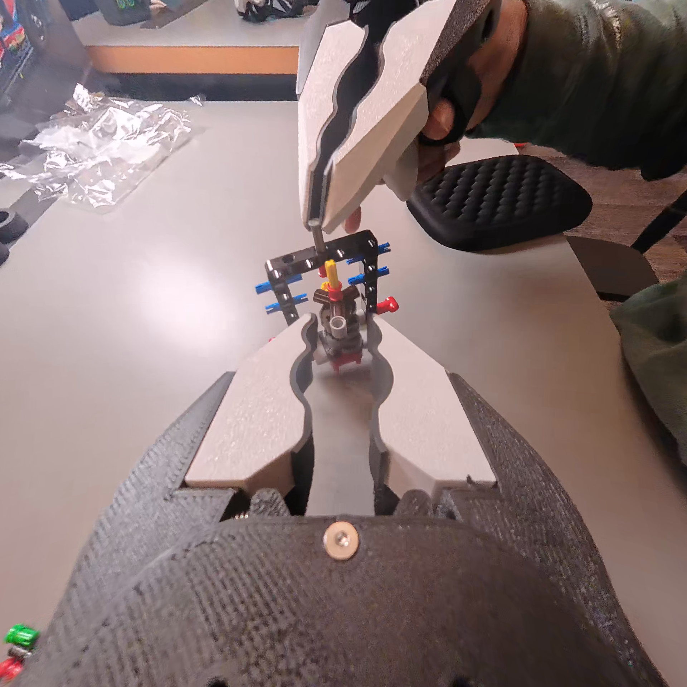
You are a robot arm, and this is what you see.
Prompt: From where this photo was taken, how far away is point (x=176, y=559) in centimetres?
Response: Its depth is about 4.7cm.

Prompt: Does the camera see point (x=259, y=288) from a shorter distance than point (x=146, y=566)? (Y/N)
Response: N

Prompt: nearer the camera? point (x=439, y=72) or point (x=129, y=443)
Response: Point (x=439, y=72) is in front.

